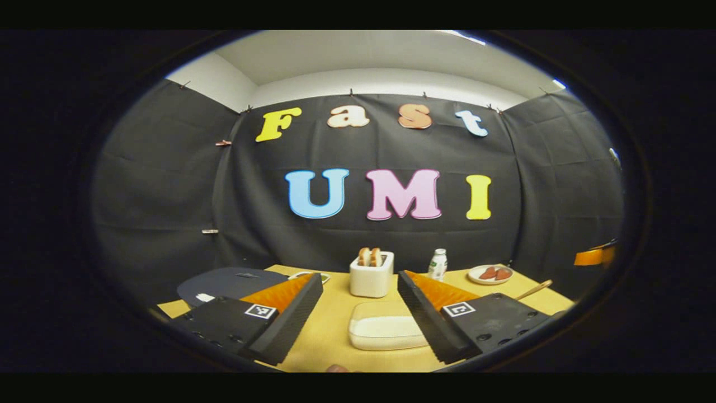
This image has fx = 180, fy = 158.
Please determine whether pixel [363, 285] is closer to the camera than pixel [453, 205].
yes

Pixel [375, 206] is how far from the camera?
roughly 88.0 centimetres

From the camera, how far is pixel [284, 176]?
roughly 92.9 centimetres

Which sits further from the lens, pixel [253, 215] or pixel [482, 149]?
pixel [253, 215]

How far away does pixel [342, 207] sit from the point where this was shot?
roughly 90.7 centimetres

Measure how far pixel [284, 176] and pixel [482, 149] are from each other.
roughly 111.0 centimetres

